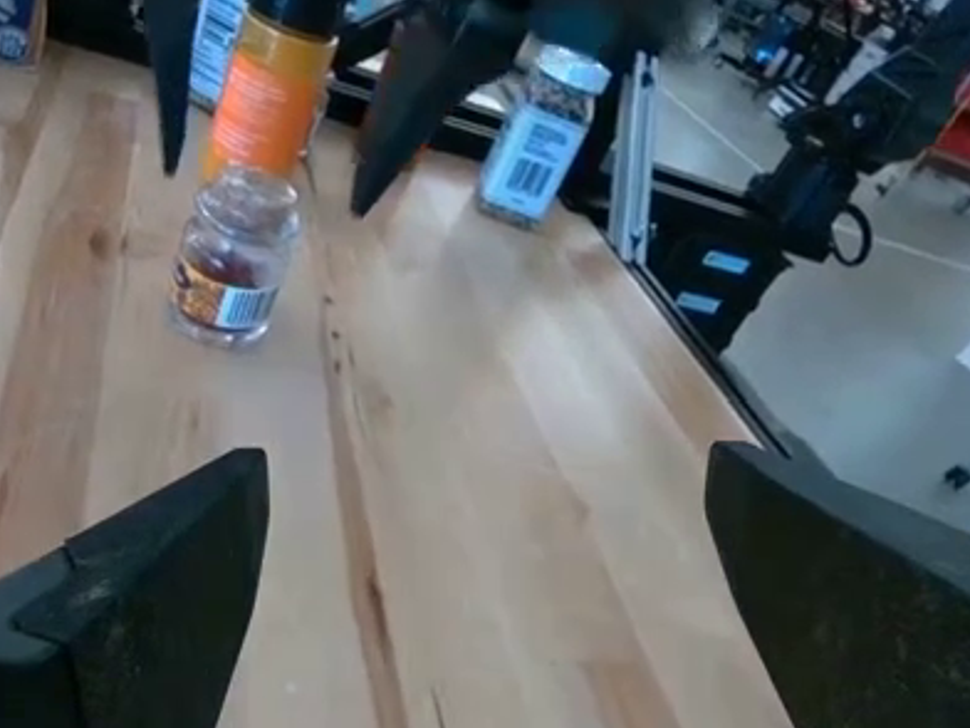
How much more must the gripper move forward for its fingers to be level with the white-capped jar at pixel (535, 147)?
40.0 centimeters
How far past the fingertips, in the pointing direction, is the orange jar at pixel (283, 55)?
29.9 centimeters
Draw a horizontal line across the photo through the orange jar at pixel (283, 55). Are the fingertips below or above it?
below
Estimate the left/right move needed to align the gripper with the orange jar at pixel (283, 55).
left 6.8 centimeters
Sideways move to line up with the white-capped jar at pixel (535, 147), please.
right 6.7 centimeters
